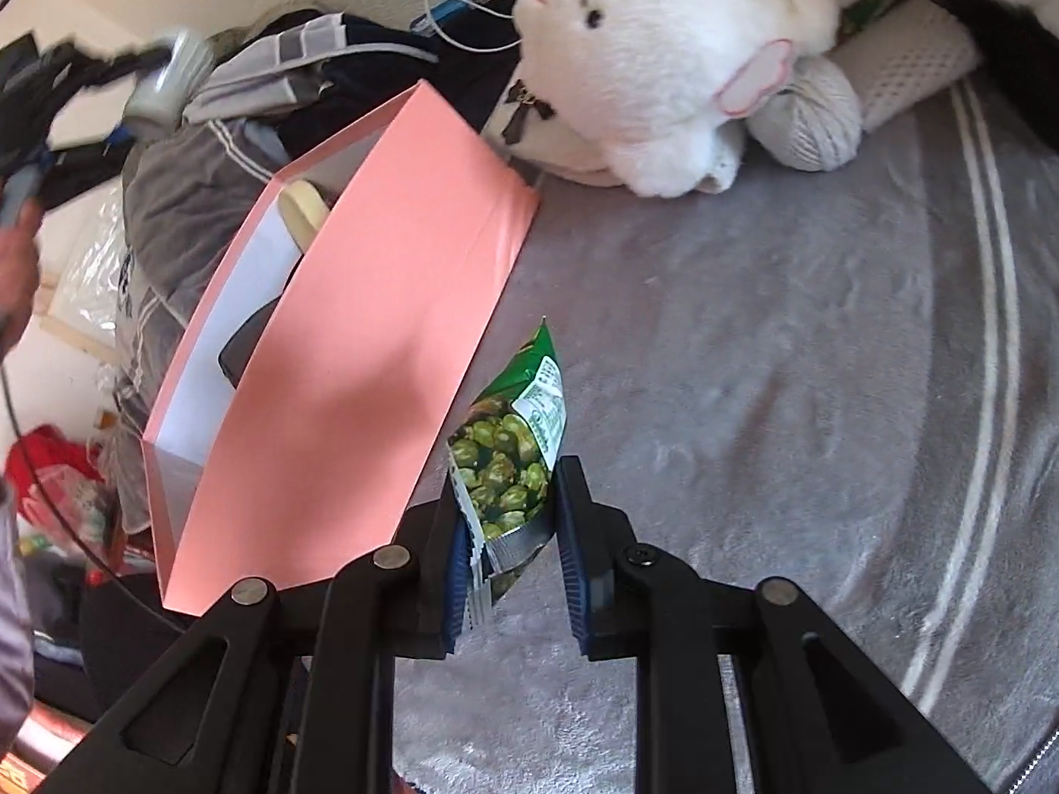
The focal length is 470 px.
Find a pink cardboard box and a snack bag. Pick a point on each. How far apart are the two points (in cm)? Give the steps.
Pink cardboard box: at (285, 476), depth ≈ 20.8 cm
Snack bag: at (504, 452), depth ≈ 9.6 cm
Difference in the image plane ≈ 11.9 cm
Depth difference = 20.8 − 9.6 = 11.2 cm
Straight-line distance = √(difference in the image plane² + depth difference²) = √(11.9² + 11.2²) = 16.3 cm
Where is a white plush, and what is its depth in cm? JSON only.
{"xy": [656, 34], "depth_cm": 15.6}
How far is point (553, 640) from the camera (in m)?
0.18
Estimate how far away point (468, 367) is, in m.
0.29
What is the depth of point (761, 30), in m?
0.14
